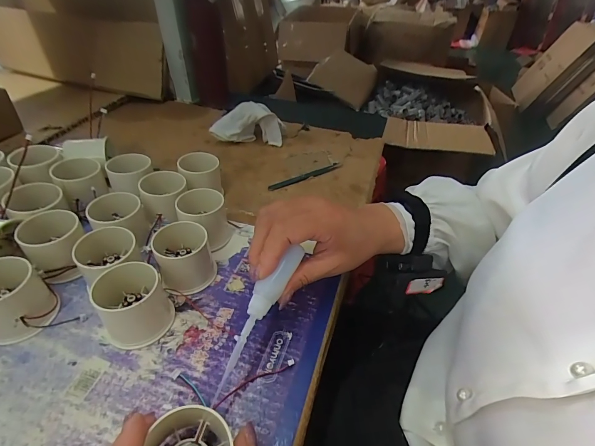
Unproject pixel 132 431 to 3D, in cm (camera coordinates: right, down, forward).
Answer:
(-8.6, 10.9, 16.9)

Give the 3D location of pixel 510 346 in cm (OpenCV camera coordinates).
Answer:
(13.2, 7.7, 20.0)

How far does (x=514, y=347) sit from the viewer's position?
0.198 m

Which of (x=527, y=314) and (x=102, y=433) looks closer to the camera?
(x=527, y=314)

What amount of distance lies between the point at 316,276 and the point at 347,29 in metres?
2.417

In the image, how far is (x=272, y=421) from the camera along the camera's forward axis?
23.6 cm

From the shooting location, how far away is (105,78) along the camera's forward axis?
26.46 inches

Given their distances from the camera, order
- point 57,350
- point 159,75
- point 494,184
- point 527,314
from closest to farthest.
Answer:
1. point 527,314
2. point 57,350
3. point 494,184
4. point 159,75

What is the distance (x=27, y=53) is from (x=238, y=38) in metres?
0.482

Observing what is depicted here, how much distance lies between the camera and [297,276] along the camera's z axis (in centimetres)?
26.3

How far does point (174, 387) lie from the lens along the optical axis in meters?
0.250

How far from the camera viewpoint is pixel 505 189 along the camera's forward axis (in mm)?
334

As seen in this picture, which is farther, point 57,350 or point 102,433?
point 57,350

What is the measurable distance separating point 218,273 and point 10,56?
0.768m

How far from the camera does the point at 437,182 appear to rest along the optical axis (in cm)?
36.7

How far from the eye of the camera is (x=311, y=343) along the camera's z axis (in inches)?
11.19

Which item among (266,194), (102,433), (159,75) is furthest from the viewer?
(159,75)

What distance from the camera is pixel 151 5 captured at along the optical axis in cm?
57.4

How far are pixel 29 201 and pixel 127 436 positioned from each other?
295 mm

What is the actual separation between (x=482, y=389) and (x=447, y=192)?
0.209 m

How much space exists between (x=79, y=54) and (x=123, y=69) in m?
0.082

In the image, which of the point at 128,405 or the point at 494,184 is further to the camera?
the point at 494,184

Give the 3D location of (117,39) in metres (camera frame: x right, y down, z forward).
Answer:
(-0.336, -0.342, 0.603)
